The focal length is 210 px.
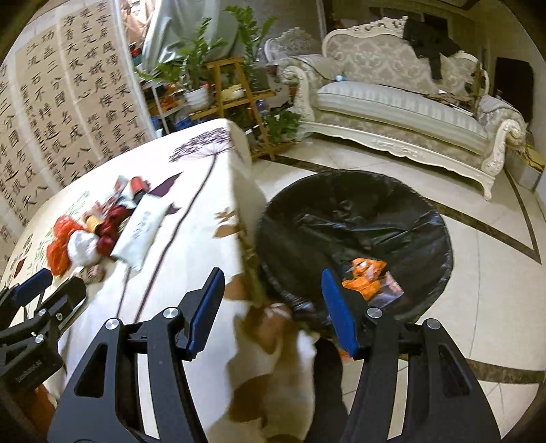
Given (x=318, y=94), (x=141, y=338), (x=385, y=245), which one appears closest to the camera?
(x=141, y=338)

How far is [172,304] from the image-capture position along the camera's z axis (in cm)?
13.2

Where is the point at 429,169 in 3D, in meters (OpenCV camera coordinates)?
(1.127, -0.365, 1.185)

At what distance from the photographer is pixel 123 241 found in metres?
0.160

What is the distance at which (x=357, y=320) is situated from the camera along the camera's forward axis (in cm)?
7.2

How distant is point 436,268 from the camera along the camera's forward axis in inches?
7.80

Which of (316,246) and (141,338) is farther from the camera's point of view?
(316,246)

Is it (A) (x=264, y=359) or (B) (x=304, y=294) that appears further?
(B) (x=304, y=294)

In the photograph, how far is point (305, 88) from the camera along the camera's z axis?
1306 millimetres

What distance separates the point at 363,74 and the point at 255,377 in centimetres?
208.2

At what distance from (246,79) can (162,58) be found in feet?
1.854

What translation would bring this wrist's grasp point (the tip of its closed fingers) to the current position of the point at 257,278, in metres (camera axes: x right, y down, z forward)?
(-0.016, 0.019, 0.062)

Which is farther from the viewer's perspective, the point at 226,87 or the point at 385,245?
the point at 226,87

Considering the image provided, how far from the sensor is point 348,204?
1.226 feet

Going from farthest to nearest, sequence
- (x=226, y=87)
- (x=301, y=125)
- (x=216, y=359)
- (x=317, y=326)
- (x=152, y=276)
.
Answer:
(x=301, y=125), (x=226, y=87), (x=317, y=326), (x=152, y=276), (x=216, y=359)

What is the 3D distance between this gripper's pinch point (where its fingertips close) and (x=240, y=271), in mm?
31

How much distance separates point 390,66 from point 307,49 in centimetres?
207.3

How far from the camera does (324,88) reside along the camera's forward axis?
125.3 cm

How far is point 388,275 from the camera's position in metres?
0.260

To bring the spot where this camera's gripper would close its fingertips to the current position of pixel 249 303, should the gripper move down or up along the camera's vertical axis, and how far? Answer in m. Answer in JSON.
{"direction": "down", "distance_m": 0.020}

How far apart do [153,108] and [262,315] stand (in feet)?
4.780

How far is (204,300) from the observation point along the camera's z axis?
85 mm

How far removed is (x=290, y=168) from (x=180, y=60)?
1.052 m

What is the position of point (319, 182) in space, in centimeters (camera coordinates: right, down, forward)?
(7.9, -6.5, 35.5)

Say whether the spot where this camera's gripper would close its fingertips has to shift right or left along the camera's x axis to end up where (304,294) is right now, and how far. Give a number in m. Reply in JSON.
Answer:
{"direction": "right", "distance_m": 0.033}

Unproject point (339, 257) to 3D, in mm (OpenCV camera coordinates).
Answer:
(101, 58, 310)

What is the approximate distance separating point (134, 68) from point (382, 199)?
48.31 inches
